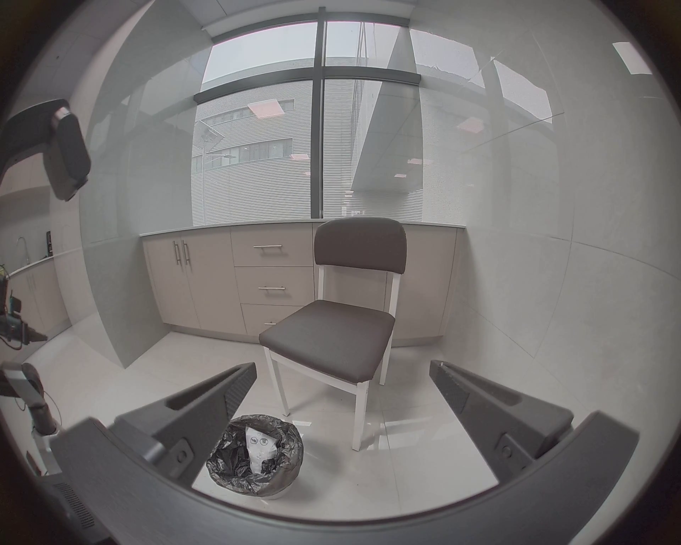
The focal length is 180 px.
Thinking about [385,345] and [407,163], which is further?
[407,163]

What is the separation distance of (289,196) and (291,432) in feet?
4.428

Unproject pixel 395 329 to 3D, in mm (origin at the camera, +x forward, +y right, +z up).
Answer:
(1029, 324, -333)

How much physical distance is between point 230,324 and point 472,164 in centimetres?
164.6

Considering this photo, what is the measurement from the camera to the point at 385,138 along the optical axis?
117.4 cm

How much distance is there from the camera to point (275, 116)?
107.3 cm

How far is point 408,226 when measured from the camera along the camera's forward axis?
0.858 metres

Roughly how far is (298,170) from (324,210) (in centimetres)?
35.3

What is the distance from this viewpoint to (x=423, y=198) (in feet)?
4.302

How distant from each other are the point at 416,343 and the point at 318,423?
30.90 inches

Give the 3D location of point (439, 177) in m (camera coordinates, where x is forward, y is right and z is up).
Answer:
(1.035, 0.659, 0.628)

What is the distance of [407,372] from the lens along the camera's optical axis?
2.980 ft

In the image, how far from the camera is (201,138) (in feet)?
3.673

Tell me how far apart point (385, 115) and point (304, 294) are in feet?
4.672

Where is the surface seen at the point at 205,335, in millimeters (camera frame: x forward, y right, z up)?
(1135, -1002, -464)

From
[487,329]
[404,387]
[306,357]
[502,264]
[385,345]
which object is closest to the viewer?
[306,357]

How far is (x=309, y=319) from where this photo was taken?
0.640 m

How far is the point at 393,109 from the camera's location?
1092mm

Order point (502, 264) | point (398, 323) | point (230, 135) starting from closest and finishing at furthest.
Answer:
point (502, 264) < point (398, 323) < point (230, 135)

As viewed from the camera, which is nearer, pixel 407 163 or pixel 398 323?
pixel 398 323

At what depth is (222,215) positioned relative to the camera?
133.4cm

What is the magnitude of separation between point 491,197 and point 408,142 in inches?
35.50
